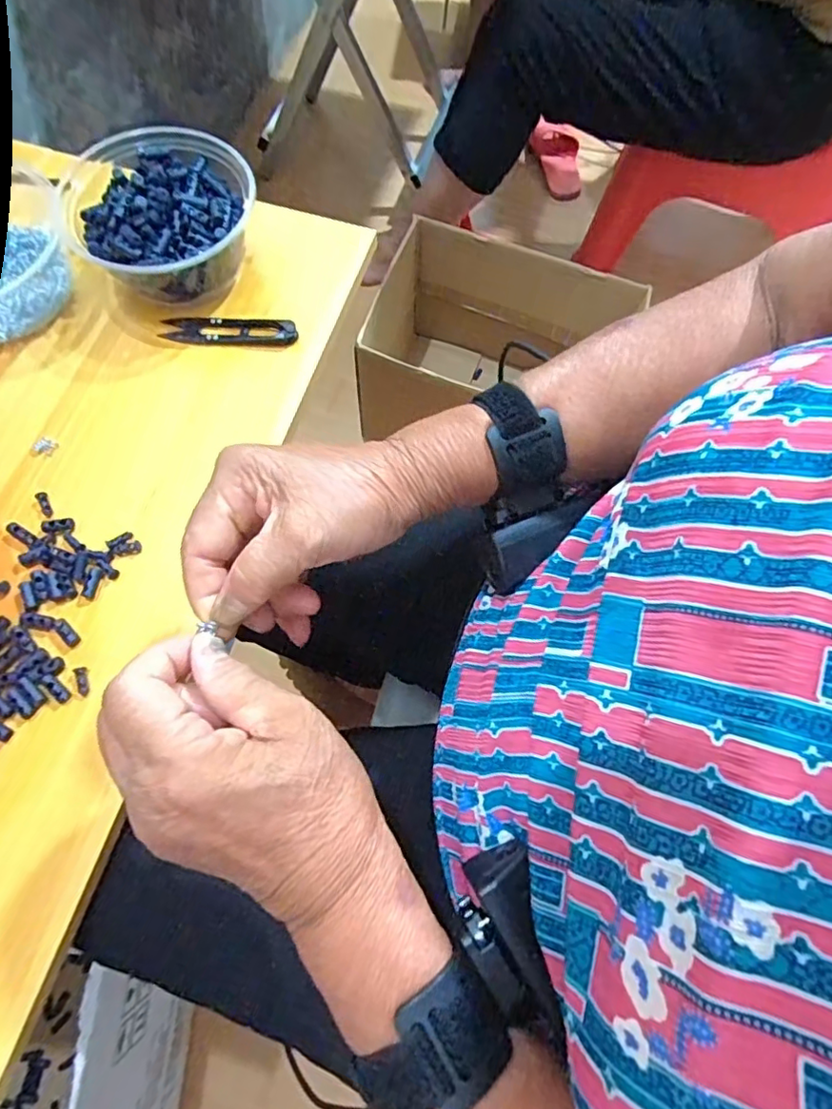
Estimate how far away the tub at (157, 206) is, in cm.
41.7
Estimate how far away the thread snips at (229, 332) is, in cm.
42.7
